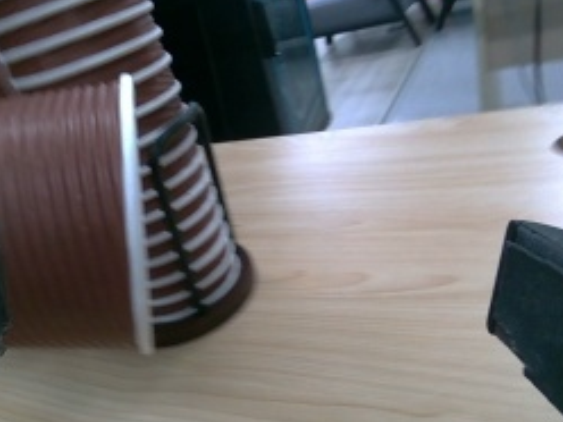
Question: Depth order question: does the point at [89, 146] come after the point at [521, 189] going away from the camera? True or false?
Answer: false

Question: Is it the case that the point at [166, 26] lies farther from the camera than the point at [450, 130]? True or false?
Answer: true

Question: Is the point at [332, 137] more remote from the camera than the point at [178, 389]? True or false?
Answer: true

